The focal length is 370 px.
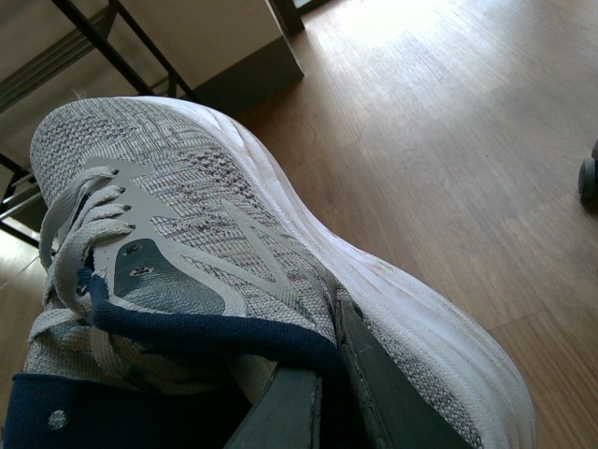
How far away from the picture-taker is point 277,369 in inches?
2.73

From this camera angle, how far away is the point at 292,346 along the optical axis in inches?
2.76

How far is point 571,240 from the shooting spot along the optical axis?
1.642 feet

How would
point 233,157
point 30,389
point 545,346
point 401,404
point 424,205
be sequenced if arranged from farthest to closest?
point 424,205
point 545,346
point 233,157
point 30,389
point 401,404

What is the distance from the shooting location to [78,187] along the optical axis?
136mm

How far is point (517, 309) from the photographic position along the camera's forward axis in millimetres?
486

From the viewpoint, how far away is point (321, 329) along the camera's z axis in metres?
0.080

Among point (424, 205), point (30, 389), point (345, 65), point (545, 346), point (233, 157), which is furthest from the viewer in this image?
point (345, 65)

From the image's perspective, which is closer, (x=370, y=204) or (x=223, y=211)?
(x=223, y=211)

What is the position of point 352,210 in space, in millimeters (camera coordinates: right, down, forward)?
(96, -32, 670)

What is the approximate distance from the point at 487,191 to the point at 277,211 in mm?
550

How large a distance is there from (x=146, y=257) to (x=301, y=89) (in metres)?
0.974

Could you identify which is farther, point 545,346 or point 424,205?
point 424,205

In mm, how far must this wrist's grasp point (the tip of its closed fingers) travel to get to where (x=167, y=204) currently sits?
59

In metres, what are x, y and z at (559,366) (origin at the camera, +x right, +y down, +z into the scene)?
(0.307, 0.162, 0.436)

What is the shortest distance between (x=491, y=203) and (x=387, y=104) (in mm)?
334

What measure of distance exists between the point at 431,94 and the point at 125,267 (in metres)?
0.788

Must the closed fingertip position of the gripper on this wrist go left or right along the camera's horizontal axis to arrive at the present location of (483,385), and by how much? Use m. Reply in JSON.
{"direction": "right", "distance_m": 0.045}

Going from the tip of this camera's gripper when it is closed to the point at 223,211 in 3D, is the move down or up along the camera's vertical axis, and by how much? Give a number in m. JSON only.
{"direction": "up", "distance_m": 0.028}

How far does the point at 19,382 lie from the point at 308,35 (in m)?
1.246

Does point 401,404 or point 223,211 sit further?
point 223,211

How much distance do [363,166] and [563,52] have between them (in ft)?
1.389

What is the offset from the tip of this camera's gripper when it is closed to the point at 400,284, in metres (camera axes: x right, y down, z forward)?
(0.029, -0.002, 0.037)

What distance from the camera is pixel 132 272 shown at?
88 mm

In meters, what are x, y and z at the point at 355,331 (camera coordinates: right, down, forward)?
(0.012, 0.022, 0.080)

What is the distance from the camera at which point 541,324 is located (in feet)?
1.528

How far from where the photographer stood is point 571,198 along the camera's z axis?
533mm
